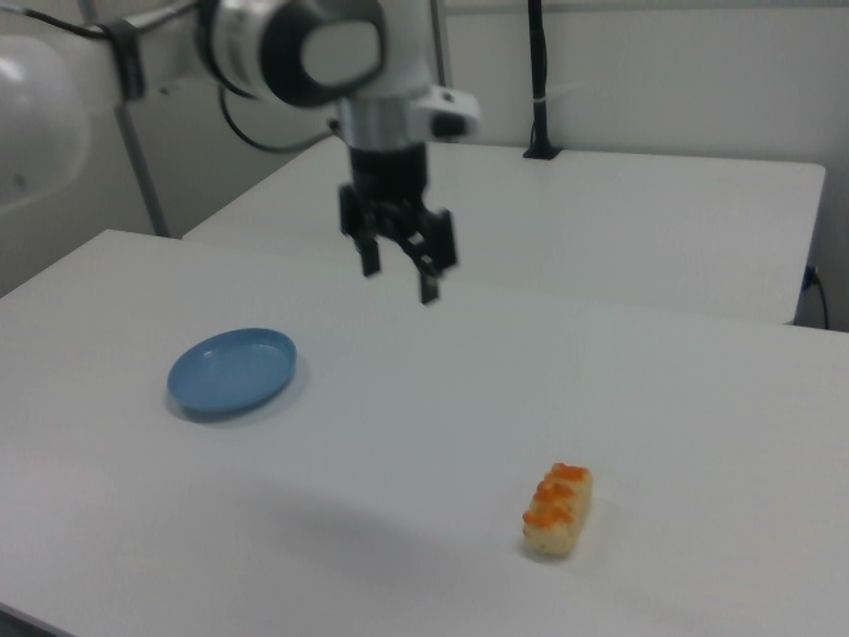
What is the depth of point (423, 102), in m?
0.701
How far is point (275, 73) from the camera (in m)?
0.611
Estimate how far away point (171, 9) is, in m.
0.660
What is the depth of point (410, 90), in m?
0.698
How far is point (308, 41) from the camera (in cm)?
60.4
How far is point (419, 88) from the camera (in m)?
0.705
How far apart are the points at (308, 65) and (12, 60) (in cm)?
20.5
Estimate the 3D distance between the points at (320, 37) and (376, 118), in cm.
10.7
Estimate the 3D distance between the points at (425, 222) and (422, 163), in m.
0.055
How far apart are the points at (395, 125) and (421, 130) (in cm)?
2.4
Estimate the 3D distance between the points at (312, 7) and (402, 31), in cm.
9.4
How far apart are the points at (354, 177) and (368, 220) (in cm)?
5.9
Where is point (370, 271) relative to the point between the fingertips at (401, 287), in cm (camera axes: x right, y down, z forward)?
-3.3, -1.8, 2.2
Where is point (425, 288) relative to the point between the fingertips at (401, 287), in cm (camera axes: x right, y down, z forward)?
2.5, 0.3, -4.8
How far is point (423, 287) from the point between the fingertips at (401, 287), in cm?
5.5
